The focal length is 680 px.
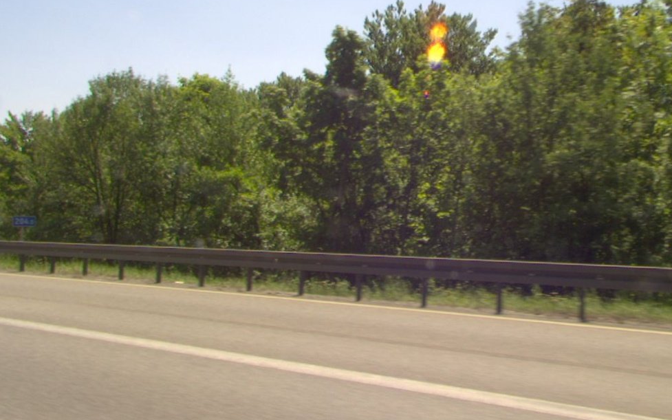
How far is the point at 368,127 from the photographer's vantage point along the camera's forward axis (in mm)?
22693

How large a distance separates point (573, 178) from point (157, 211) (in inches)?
589

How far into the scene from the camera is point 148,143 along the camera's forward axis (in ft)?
76.1

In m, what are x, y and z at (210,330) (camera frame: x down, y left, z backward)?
(1.46, 1.56, -8.79)

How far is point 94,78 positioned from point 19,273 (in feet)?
35.9

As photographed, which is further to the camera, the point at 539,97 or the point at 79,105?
the point at 79,105

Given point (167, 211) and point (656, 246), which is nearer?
point (656, 246)

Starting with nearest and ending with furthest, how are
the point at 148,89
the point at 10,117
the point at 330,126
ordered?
the point at 330,126 < the point at 148,89 < the point at 10,117

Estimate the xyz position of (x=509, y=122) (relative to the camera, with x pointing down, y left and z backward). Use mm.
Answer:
(-2119, -4350, -16489)

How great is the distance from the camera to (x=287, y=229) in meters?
23.3

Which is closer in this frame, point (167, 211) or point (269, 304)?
point (269, 304)

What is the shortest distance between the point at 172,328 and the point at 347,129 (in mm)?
14349

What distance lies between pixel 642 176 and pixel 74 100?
18.4 meters

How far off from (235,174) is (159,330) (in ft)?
46.8

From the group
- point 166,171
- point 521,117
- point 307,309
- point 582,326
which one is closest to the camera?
point 582,326

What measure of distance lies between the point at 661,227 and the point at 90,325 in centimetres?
1550

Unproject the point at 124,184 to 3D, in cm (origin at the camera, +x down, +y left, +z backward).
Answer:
(-100, 833, -2801)

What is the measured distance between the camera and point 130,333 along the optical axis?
8.62m

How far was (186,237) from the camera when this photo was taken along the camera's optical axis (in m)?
22.7

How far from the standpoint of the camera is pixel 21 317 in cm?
1003

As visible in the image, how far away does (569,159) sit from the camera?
14.3 m

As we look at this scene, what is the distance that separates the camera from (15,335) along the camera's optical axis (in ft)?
28.2

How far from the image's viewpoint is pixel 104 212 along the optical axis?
25598 millimetres
